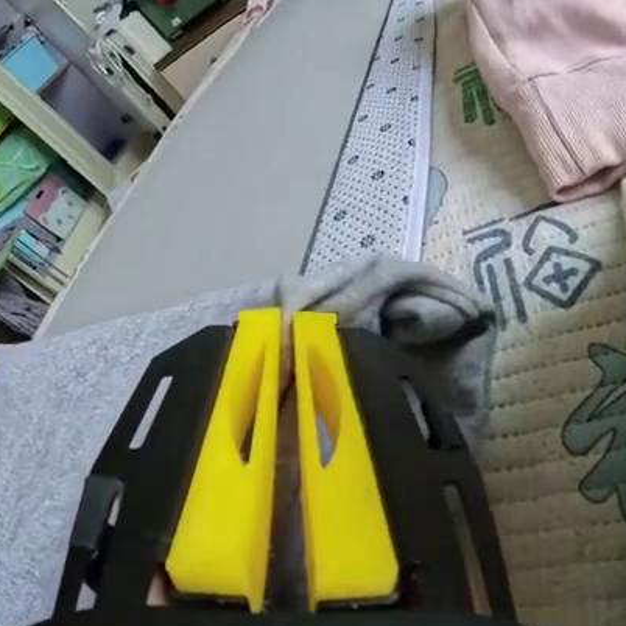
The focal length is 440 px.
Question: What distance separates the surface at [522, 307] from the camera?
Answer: That's 21.1 cm.

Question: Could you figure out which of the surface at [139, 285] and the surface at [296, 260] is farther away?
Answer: It's the surface at [139, 285].

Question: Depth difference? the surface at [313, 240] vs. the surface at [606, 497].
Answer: The surface at [313, 240] is farther by 17.3 cm.

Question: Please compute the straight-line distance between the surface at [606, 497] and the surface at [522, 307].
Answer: Close to 10.1 cm.

